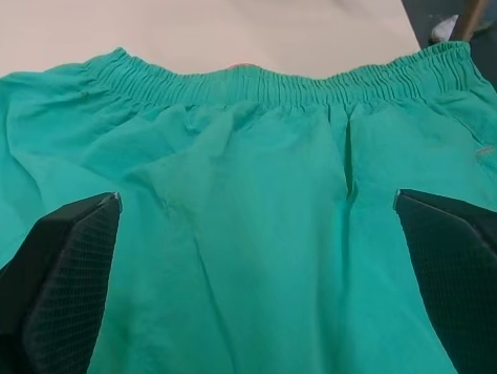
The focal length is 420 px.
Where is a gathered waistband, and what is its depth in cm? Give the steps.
Pixel: (441, 68)
Edges: (95, 79), (478, 72)
Size in the image = sqrt((478 - 95)**2 + (79 - 72)**2) = 383 px
True size ~ 20.9 cm
Distance from the camera = focal length * true size / size in the image = 420 * 20.9 / 383 = 22.9 cm
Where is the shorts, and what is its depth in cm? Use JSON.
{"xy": [264, 294], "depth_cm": 15.5}
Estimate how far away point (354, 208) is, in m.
0.177
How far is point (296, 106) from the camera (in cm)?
21.8
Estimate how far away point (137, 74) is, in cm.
23.7
